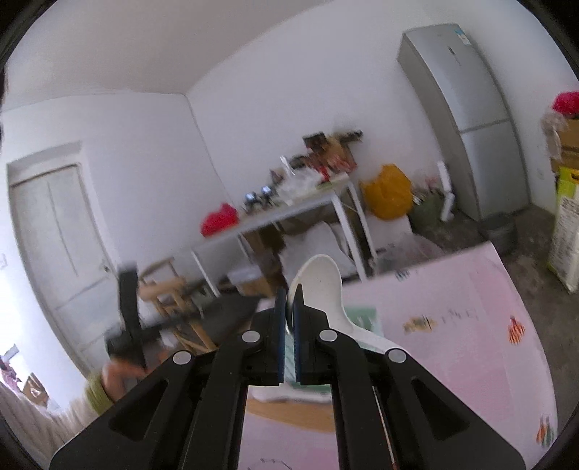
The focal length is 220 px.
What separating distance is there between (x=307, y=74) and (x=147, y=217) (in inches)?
85.55

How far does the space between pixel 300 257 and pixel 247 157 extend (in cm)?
149.6

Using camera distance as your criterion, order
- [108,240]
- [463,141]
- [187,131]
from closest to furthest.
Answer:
[463,141] → [108,240] → [187,131]

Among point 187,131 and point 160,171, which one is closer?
point 160,171

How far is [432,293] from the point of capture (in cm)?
41.2

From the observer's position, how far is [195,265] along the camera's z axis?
7.013 ft

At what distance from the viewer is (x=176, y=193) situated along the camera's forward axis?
7.055 feet

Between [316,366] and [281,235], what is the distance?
7.757 ft

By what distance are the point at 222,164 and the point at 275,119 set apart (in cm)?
92.8

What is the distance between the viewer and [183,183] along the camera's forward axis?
7.387ft

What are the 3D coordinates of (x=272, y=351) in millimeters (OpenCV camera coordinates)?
(-5, 42, 75)

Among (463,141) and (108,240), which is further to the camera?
(108,240)

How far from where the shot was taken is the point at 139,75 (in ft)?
5.146

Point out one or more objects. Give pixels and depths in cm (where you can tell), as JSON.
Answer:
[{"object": "white plastic spoon", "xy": [318, 282]}, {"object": "basket", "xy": [362, 316], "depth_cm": 28.1}]

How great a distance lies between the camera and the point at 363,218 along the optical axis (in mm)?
1508

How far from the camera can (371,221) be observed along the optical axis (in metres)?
1.762

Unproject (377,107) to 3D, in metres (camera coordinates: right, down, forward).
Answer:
(0.884, -1.281, 1.761)

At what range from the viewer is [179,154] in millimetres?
2284
